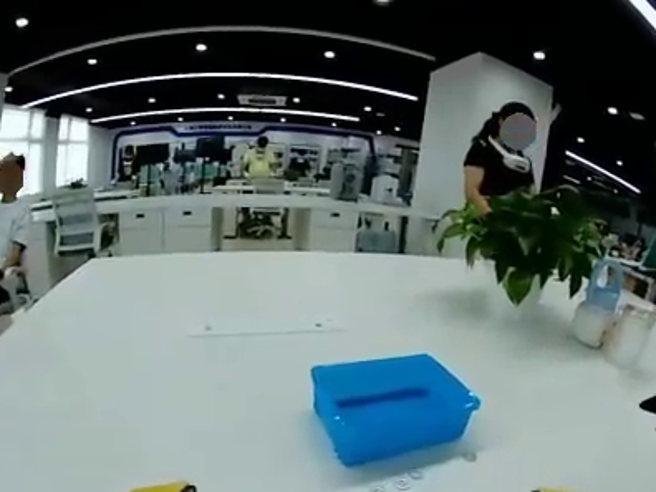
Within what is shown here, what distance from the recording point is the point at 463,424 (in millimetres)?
334

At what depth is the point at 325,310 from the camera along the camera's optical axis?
2.290 feet

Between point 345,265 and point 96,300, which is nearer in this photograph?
point 96,300

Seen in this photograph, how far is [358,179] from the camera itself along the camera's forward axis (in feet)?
11.334

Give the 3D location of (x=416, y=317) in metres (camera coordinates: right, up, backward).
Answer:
(0.186, -0.147, -0.704)

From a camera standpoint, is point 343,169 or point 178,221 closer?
point 178,221

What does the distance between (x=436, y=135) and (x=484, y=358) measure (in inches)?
126.80

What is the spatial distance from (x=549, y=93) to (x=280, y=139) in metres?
4.006

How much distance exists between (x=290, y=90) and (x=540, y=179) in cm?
384.9

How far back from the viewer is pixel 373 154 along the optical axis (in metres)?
5.592

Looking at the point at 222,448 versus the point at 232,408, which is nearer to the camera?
the point at 222,448

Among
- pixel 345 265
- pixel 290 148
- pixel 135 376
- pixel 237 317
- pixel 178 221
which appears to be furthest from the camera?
pixel 290 148

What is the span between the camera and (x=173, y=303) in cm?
67.7

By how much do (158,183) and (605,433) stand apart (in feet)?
17.441

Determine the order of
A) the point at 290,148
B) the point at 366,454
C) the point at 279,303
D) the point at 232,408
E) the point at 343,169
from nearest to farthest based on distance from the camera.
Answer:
the point at 366,454, the point at 232,408, the point at 279,303, the point at 343,169, the point at 290,148

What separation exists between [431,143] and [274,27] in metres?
2.077

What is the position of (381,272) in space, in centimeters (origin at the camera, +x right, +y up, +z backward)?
(15.7, -7.7, -101.3)

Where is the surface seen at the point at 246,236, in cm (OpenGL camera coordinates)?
(-114.5, 16.4, -482.3)

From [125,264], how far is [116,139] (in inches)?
227.92

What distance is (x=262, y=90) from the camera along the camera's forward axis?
512.1cm

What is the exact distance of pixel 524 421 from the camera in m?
0.369

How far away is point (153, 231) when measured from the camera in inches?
95.40

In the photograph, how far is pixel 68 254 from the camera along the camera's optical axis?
2202 millimetres
